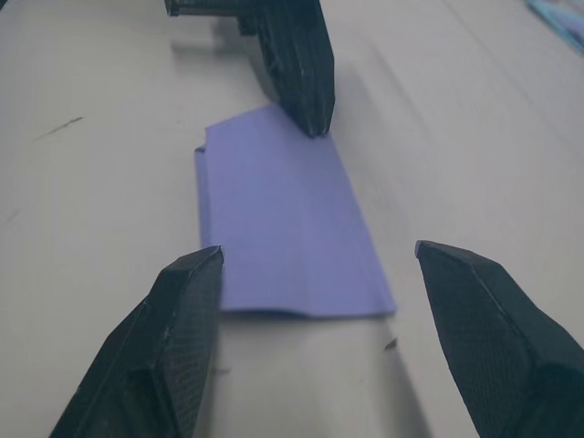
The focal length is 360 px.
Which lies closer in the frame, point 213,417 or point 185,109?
point 213,417

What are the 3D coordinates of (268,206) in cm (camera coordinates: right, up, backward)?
(-0.9, 0.4, -14.3)

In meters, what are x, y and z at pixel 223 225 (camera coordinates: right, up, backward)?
(-0.025, -0.003, -0.131)

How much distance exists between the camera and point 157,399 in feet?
0.202

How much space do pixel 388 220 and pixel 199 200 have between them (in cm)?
8.4

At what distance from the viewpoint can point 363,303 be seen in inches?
5.19

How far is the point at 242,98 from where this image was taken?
18.7 centimetres

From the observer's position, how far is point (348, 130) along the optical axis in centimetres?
19.9

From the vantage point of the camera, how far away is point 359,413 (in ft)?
0.361

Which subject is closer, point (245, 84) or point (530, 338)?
point (530, 338)

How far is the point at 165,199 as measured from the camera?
13.7cm

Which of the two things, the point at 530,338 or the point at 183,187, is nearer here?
the point at 530,338

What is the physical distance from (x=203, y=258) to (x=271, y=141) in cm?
9.1

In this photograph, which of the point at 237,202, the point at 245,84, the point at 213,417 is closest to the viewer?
the point at 213,417

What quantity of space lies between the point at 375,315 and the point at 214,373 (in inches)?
2.39

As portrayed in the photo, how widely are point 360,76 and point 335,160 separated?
93 mm

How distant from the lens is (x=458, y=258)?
8.0cm

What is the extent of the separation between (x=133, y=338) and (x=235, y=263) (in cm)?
5.8

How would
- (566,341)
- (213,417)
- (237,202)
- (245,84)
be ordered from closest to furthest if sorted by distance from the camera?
1. (566,341)
2. (213,417)
3. (237,202)
4. (245,84)

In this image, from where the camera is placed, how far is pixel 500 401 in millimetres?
66

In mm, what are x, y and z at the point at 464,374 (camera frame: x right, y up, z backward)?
(38, -35, -78)

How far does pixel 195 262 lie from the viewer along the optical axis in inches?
3.38
